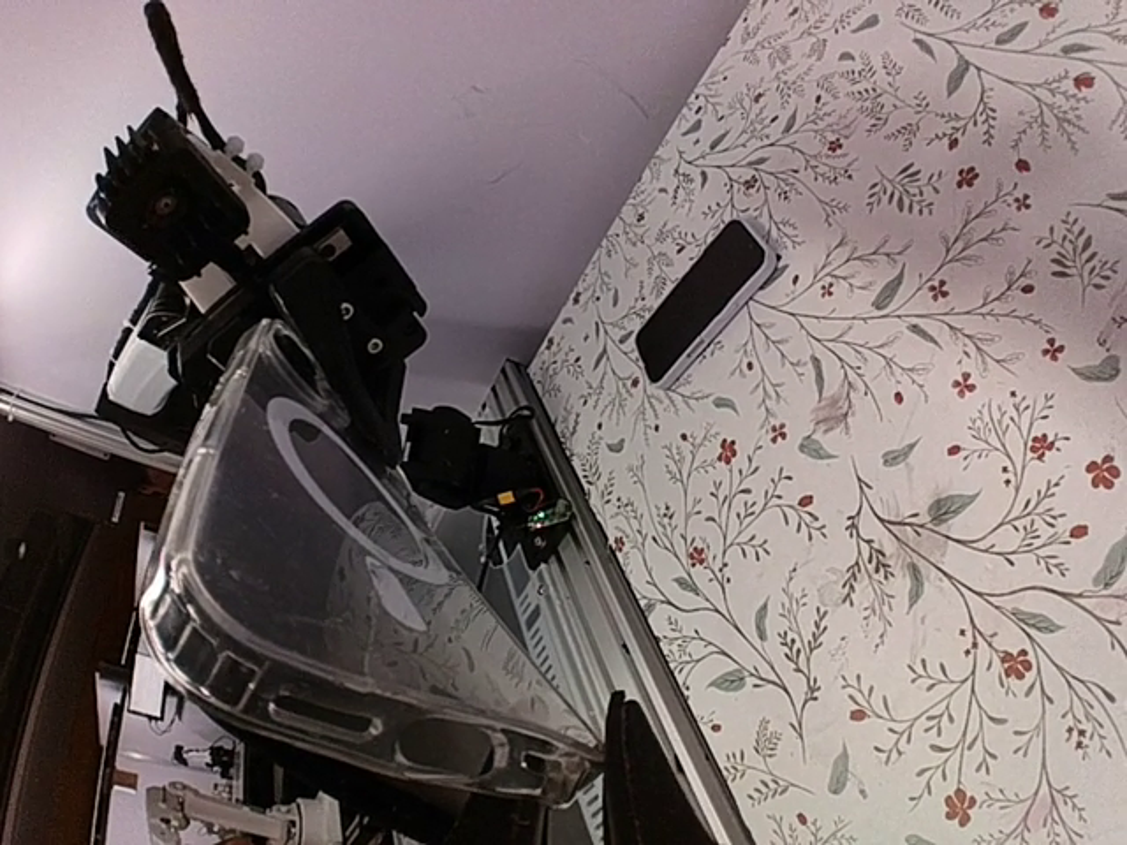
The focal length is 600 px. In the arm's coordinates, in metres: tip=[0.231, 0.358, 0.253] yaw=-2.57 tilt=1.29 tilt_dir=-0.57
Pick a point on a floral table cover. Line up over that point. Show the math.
Floral table cover: at (867, 518)
Spot straight below the gripper: (1007, 697)
Error right in the image ~ -0.050 m
Error up in the image ~ 0.118 m
Image right, in the arm's axes = (cos(yaw), sin(yaw)) = (cos(-2.57), sin(-2.57)) = (-0.841, -0.541)
Image up, in the arm's axes = (-sin(yaw), cos(yaw)) = (0.541, -0.841)
Move = error right * image right + error up * image up = -0.050 * (-0.841, -0.541) + 0.118 * (0.541, -0.841) = (0.106, -0.072) m
New position = tip + move = (0.231, 0.358) + (0.106, -0.072) = (0.337, 0.286) m
Distance to move = sqrt(0.106**2 + (-0.072)**2) = 0.128 m
Already lined up (within 0.02 m)? 0.128 >= 0.02, so no
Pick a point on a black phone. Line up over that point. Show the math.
Black phone: at (736, 263)
Spot straight below the gripper: (1007, 697)
Error right in the image ~ -0.076 m
Error up in the image ~ 0.342 m
Image right, in the arm's axes = (cos(yaw), sin(yaw)) = (cos(-2.57), sin(-2.57)) = (-0.841, -0.541)
Image up, in the arm's axes = (-sin(yaw), cos(yaw)) = (0.541, -0.841)
Move = error right * image right + error up * image up = -0.076 * (-0.841, -0.541) + 0.342 * (0.541, -0.841) = (0.249, -0.247) m
New position = tip + move = (0.231, 0.358) + (0.249, -0.247) = (0.480, 0.111) m
Distance to move = sqrt(0.249**2 + (-0.247)**2) = 0.351 m
Already lined up (within 0.02 m)? 0.351 >= 0.02, so no
